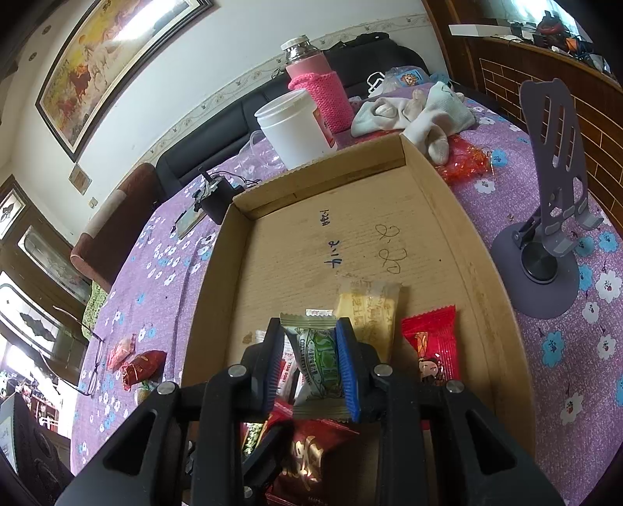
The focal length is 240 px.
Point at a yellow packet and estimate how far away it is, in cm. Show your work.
Pixel: (368, 303)
Opposite edges: (333, 314), (394, 323)
Size in the image = sqrt((394 - 333)^2 + (323 - 314)^2) = 62 px
True size: about 3.7 cm
Depth = focal length * true size / size in the image = 240 * 3.7 / 62 = 14.3 cm
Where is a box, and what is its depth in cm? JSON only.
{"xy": [271, 253], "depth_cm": 23.5}
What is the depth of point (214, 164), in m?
1.342
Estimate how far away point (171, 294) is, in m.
0.296
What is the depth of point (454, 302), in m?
0.131
